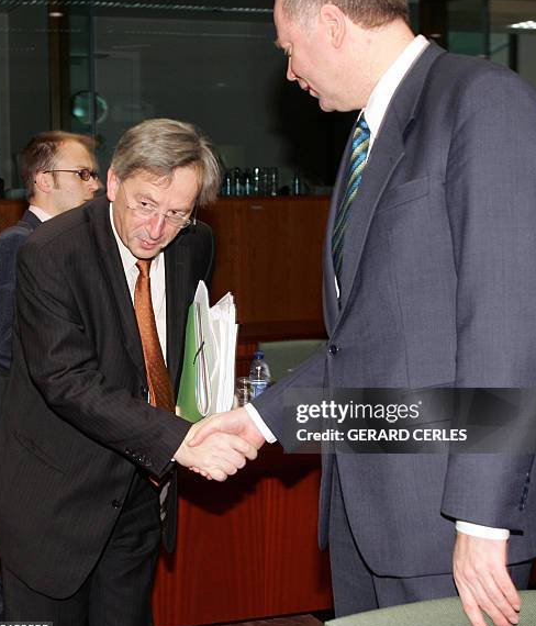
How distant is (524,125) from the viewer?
1664 mm

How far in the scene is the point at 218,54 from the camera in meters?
10.2

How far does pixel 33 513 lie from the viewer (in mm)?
2472

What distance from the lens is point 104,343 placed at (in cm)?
246

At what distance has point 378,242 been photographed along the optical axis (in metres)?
1.79

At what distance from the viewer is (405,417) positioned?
1.81m

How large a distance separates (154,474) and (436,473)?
84 centimetres

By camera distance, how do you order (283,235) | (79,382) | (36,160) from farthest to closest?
(283,235)
(36,160)
(79,382)

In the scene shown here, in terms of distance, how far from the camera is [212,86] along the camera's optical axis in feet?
34.4

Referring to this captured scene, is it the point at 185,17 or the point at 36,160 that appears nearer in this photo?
the point at 36,160

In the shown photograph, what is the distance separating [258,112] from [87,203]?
7.98 meters

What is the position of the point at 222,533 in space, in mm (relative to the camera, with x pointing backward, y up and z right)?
(-3748, -756, -156)

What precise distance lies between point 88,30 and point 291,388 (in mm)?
5948

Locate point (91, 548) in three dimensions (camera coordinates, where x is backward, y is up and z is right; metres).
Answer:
(-2.50, -0.54, -0.40)

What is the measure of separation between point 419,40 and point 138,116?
740 centimetres

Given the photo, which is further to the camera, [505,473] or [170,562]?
[170,562]

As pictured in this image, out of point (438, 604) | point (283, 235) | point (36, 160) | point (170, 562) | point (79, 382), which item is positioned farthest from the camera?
point (283, 235)

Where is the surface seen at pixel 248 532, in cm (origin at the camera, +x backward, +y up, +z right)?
(-378, -76, -7)

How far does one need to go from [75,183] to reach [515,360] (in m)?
2.97

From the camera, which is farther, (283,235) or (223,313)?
(283,235)

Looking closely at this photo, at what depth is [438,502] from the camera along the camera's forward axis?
1.81m

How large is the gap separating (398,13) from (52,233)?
0.97 metres

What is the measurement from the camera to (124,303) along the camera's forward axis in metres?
2.46
